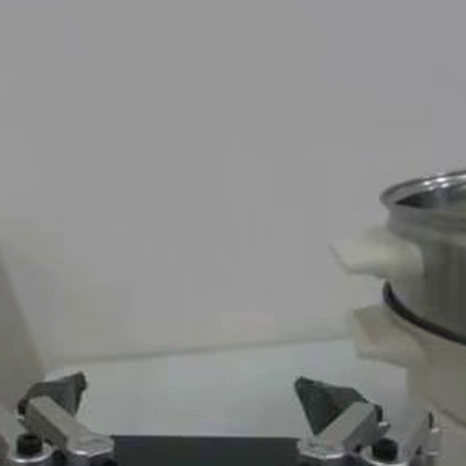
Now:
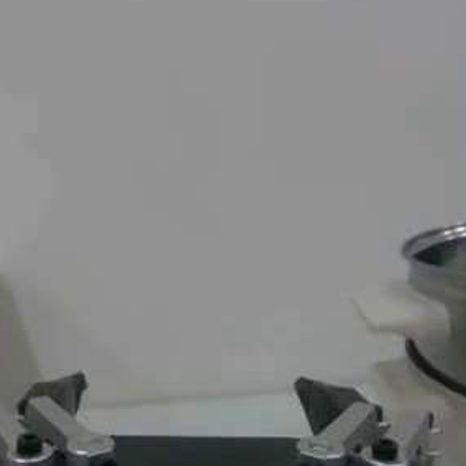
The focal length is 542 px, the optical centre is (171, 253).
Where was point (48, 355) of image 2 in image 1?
[35, 311]
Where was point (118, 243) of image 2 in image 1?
[105, 199]
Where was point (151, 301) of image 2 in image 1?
[138, 257]
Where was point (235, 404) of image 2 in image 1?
[220, 358]
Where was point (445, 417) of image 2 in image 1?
[420, 356]
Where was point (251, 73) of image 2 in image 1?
[239, 25]
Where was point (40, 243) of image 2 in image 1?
[26, 200]
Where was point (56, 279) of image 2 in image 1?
[43, 236]
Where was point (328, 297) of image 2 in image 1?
[314, 253]
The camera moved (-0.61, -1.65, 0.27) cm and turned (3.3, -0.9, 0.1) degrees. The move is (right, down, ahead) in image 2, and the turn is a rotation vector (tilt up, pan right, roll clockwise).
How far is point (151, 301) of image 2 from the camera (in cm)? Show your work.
Match in image 1: (138, 257)
Lens distortion: small
Corrected for the turn = (138, 257) rotated by (-3.3, 0.9, -0.1) degrees = (147, 288)
Parallax in y = 288 - 301 = -13 px
Pixels from centre = 288 - 253 = 35 px
Depth = (focal length · move down - pixels from centre · move ahead) / parallax = (542 · (-1.65) - 35 · 0.27) / (-13) = (-894.3 - 9.45) / (-13) = -903.75 / (-13) = 69.5 cm
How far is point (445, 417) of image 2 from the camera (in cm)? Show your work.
Match in image 1: (420, 356)
Lens distortion: small
Corrected for the turn = (420, 356) rotated by (-3.3, 0.9, -0.1) degrees = (434, 389)
Parallax in y = 389 - 417 = -28 px
Pixels from centre = 389 - 253 = 136 px
Depth = (focal length · move down - pixels from centre · move ahead) / parallax = (542 · (-1.65) - 136 · 0.27) / (-28) = (-894.3 - 36.72) / (-28) = -931.02 / (-28) = 33.3 cm
